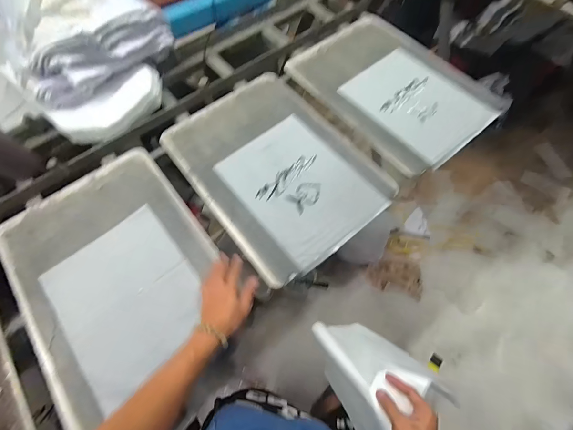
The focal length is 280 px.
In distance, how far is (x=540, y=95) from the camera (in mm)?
1661

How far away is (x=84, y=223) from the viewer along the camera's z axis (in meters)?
0.715

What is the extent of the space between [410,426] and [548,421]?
3.753 ft

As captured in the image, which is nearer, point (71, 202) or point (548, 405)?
point (71, 202)

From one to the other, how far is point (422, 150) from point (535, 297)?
98.8cm

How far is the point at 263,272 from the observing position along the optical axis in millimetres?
644

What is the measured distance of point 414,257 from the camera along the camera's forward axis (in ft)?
4.576

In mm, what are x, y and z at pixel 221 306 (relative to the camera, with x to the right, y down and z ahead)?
(-124, 173, 539)

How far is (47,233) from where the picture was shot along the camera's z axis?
686 mm

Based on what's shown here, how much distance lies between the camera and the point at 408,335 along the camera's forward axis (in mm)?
1280

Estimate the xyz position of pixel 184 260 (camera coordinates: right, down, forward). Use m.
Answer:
(-0.240, 0.107, 0.670)

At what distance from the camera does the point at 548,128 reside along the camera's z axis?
5.574 feet

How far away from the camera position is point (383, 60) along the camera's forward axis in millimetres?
877

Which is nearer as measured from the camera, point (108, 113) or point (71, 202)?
point (71, 202)

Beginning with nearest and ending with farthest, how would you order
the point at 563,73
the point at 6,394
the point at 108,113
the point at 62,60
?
the point at 6,394, the point at 62,60, the point at 108,113, the point at 563,73

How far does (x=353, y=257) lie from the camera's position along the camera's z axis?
137.2cm

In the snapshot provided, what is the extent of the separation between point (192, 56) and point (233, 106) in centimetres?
27.5

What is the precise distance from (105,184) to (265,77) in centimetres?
54.9

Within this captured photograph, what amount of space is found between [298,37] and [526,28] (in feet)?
5.083

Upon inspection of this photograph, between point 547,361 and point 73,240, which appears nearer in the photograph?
point 73,240

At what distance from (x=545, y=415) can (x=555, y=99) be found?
64.38 inches

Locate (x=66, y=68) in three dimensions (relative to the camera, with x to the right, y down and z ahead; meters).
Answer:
(-0.541, -0.360, 0.698)

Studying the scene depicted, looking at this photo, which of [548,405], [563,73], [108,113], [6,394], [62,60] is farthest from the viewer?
[563,73]
